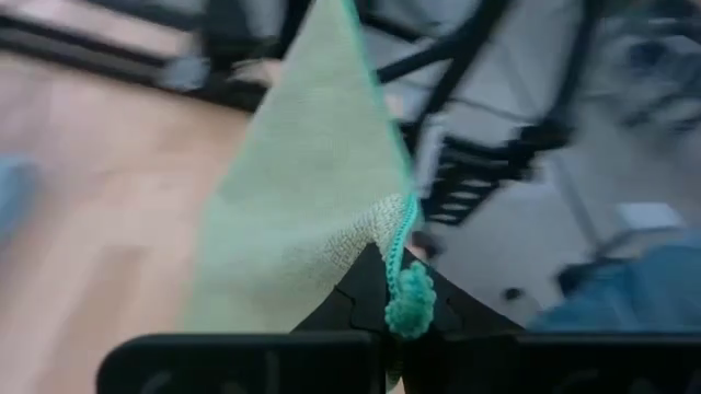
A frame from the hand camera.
> Which has the larger depth value, the spot at (531, 45) or the spot at (168, 39)?
The spot at (531, 45).
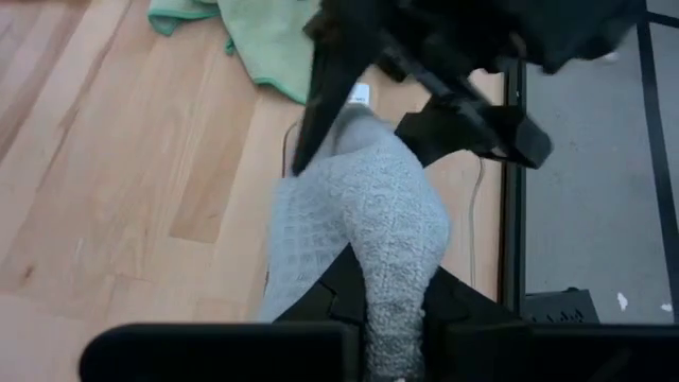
> Which has the larger depth value, the spot at (539, 237) or the spot at (55, 210)?
The spot at (539, 237).
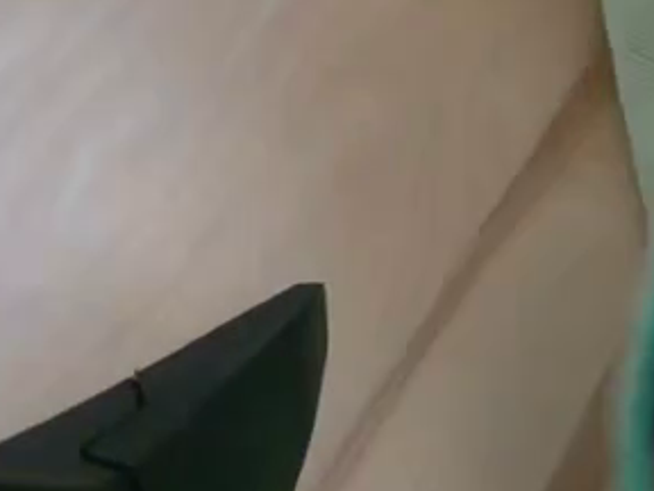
> Which has the larger depth value, the spot at (521, 26) or the spot at (76, 203)?
The spot at (521, 26).
